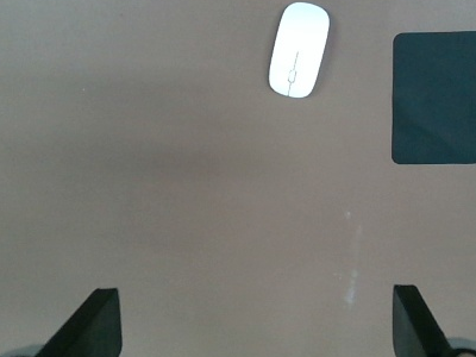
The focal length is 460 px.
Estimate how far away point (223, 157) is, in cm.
59.9
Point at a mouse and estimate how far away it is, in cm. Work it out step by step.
Pixel: (304, 25)
Edge pixels: (287, 95), (309, 4)
Size in the image = √((309 - 287)² + (95 - 4)²) = 94 px
True size ≈ 11.2 cm
Distance = focal length · true size / size in the image = 460 · 11.2 / 94 = 54.8 cm
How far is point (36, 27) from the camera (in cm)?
58.0
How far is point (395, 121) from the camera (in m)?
0.571
